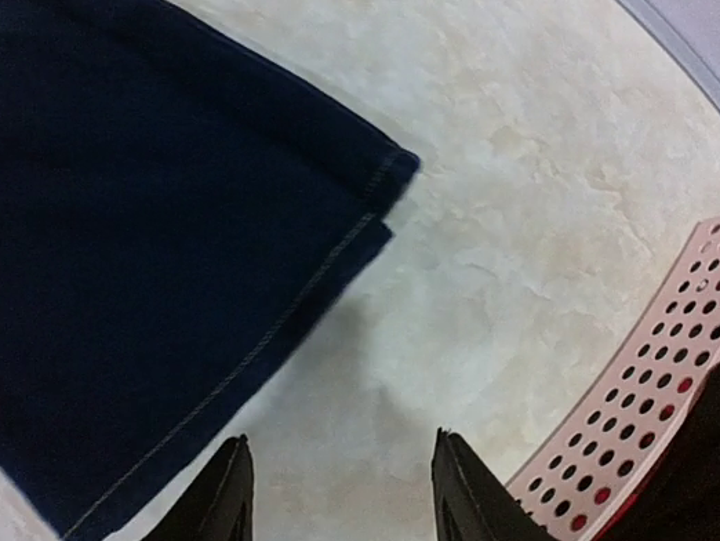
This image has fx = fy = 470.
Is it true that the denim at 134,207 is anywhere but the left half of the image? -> no
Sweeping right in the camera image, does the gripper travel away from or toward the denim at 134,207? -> away from
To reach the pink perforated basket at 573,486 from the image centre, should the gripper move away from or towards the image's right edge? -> towards
